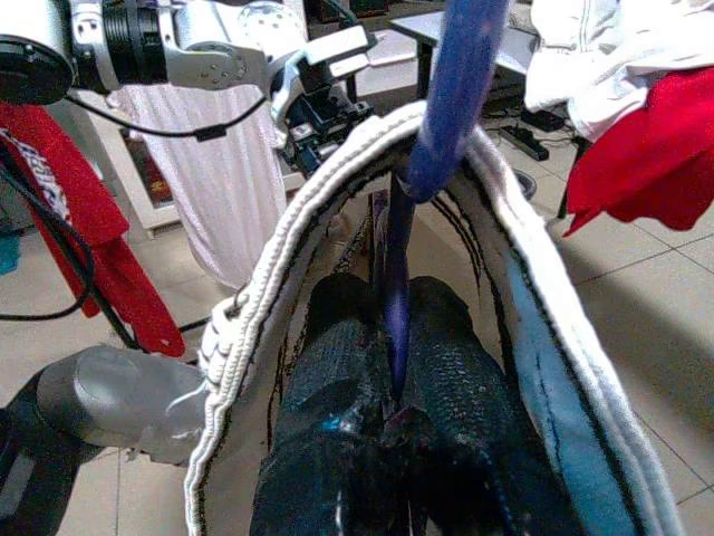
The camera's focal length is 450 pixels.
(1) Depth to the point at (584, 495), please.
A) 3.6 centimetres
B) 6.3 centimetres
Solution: B) 6.3 centimetres
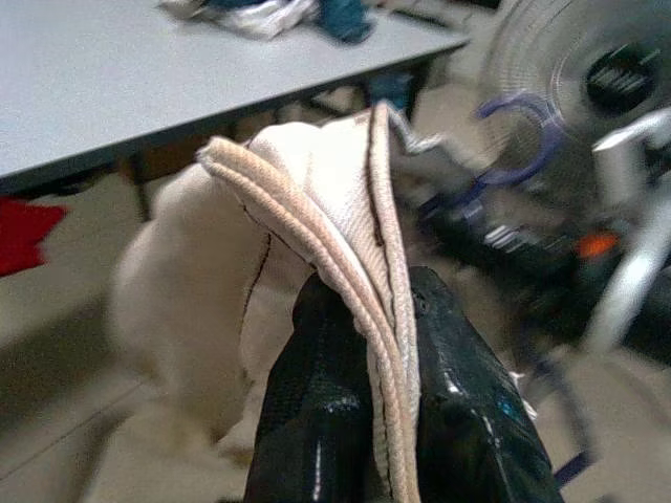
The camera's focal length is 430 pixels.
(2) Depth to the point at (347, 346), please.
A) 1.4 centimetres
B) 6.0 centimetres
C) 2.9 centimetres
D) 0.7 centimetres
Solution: B) 6.0 centimetres
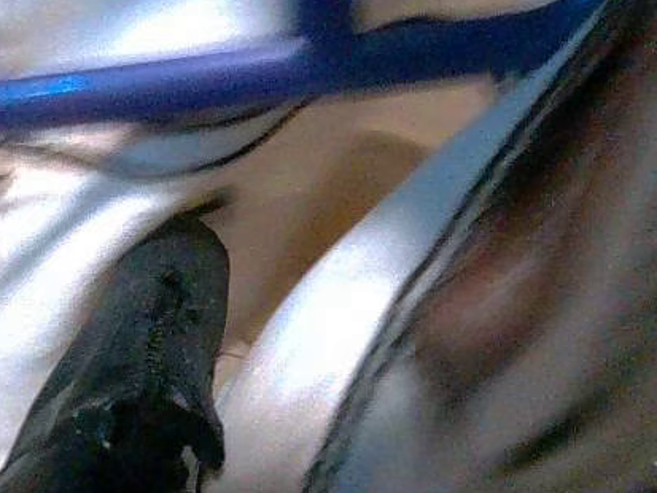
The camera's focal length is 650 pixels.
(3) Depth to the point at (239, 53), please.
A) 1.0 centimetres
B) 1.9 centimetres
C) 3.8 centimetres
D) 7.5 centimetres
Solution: D) 7.5 centimetres
